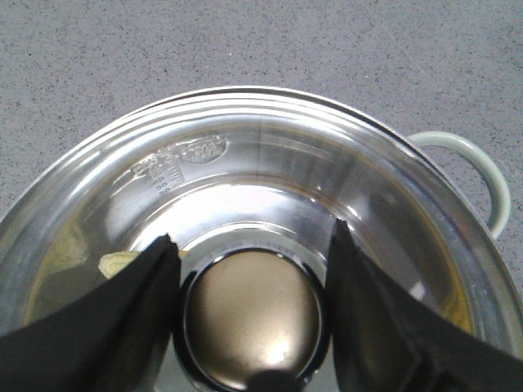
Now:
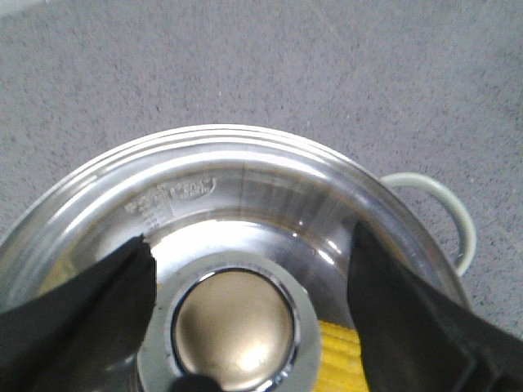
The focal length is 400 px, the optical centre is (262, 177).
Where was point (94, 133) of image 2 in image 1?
[101, 97]
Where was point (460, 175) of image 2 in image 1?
[485, 137]
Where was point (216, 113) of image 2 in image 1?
[226, 76]
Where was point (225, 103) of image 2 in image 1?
[236, 64]
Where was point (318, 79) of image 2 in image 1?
[334, 38]
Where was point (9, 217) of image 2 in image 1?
[18, 184]
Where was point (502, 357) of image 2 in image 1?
on the gripper
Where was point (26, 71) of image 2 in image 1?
[29, 33]
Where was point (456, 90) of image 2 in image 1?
[482, 47]
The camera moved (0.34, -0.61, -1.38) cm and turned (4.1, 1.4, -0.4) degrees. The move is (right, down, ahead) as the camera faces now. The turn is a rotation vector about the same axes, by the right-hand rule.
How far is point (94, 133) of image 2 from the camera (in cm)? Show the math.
In image 1: (101, 97)
Lens distortion: small
With the camera's turn undone = (101, 97) rotated by (-4.1, -1.4, 0.4) degrees = (92, 125)
Disparity in y = 125 - 133 = -8 px, too small to triangulate
Depth: about 39.4 cm
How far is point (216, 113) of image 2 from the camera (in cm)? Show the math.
In image 1: (226, 76)
Lens distortion: small
With the camera's turn undone = (226, 76) rotated by (-4.1, -1.4, 0.4) degrees = (217, 105)
Disparity in y = 105 - 113 = -8 px, too small to triangulate
Depth: about 41.5 cm
